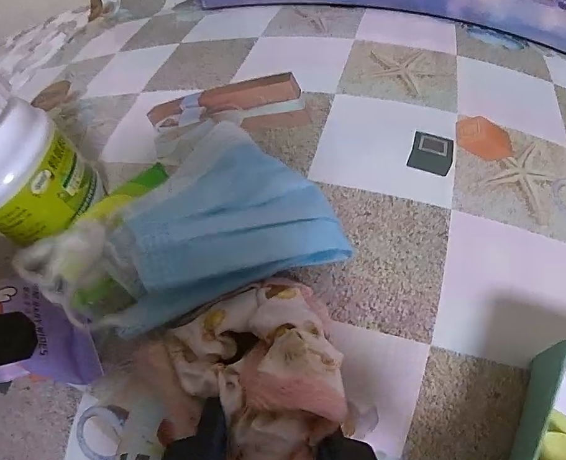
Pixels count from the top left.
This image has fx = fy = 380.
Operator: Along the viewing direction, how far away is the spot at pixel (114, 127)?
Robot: 23.0 centimeters
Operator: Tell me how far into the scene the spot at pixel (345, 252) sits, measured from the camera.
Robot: 14.3 centimeters
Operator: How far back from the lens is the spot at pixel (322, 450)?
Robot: 8.7 centimeters
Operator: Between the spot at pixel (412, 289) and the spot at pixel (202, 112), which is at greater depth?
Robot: the spot at pixel (202, 112)
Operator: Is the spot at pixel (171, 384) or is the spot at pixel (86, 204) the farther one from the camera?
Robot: the spot at pixel (86, 204)
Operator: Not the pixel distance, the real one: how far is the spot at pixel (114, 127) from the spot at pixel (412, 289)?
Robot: 20.5 centimeters
